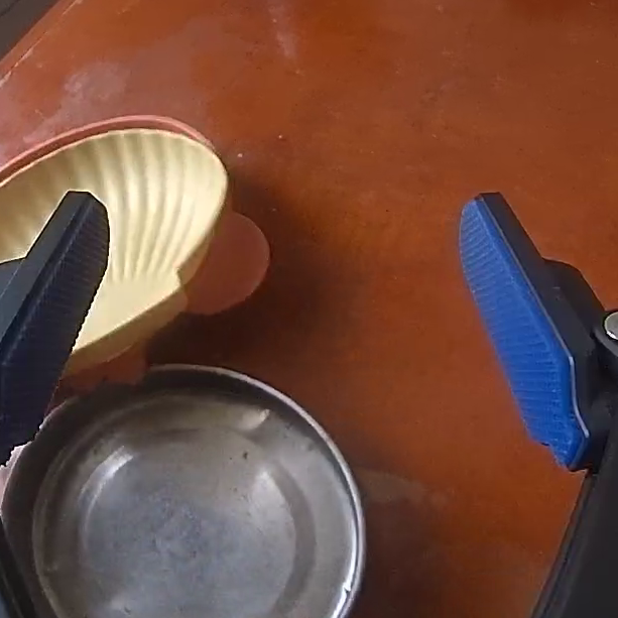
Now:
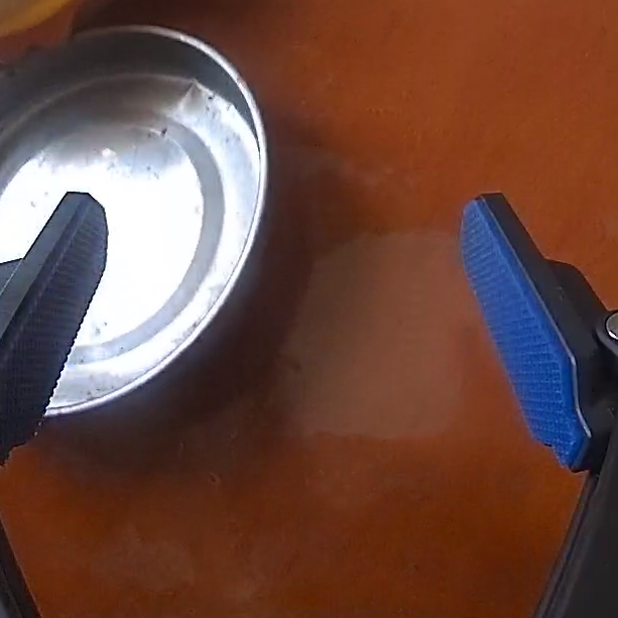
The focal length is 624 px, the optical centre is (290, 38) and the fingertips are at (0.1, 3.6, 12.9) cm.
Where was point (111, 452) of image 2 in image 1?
out of view
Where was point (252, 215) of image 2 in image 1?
[341, 536]
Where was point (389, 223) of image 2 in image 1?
[457, 535]
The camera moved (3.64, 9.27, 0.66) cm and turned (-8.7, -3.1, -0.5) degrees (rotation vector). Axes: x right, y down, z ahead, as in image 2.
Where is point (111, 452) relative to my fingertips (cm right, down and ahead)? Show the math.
Match in image 1: out of view, so can't triangulate
Estimated depth ≈ 14.1 cm
Right of the camera ≈ -5.0 cm
Down from the camera ≈ 11.5 cm
From the fingertips = (right, down, depth) - fingertips = (-5.0, 11.5, 14.1) - (0.1, 3.6, 12.9) = (-5.1, 7.9, 1.2) cm
Between the fingers? no
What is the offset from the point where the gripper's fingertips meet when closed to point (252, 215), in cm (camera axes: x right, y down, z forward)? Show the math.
Match in image 1: (341, 536)
Lens distortion: too large to triangulate
Estimated depth ≈ 15.5 cm
Right of the camera = (x - centre x) × depth / focal length = (252 - 290) × 15.5 / 624 = -0.9 cm
Down from the camera = (y - centre y) × depth / focal length = (215 - 38) × 15.5 / 624 = 4.4 cm
From the fingertips = (right, down, depth) - fingertips = (-0.9, 4.4, 15.5) - (0.1, 3.6, 12.9) = (-1.0, 0.8, 2.6) cm
Between the fingers? no
